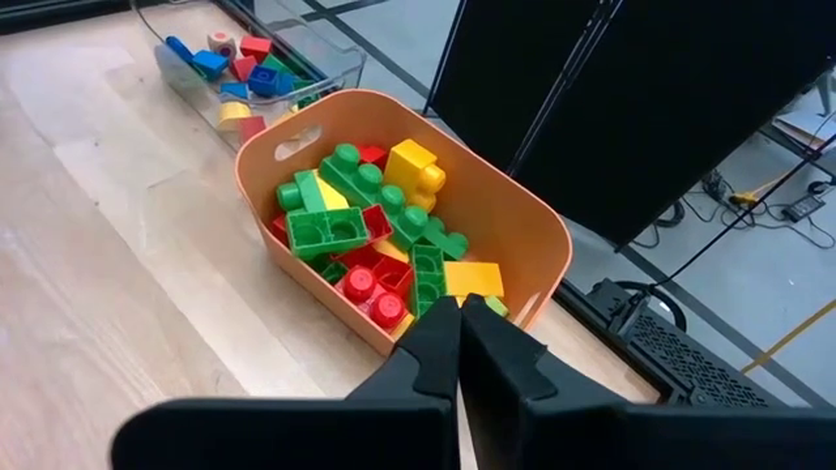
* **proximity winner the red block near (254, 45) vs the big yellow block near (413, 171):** The big yellow block
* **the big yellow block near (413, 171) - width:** 0.060 m
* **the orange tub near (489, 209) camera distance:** 0.428 m
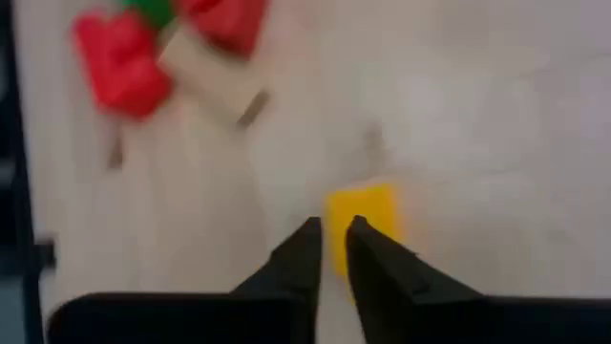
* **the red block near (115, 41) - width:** 0.041 m
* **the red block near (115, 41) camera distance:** 0.185 m
